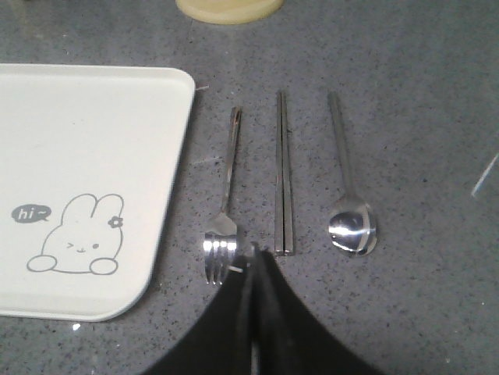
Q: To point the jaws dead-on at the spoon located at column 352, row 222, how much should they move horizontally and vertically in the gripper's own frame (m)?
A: Right: 0.078 m, down: 0.067 m
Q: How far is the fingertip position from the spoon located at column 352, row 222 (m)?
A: ~0.200 m
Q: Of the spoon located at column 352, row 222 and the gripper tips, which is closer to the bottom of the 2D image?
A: The gripper tips
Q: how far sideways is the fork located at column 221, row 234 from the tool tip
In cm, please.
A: Left: 2.4 cm
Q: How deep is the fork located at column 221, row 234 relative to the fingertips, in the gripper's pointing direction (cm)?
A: ~16.4 cm
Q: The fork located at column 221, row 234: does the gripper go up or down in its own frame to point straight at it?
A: Down
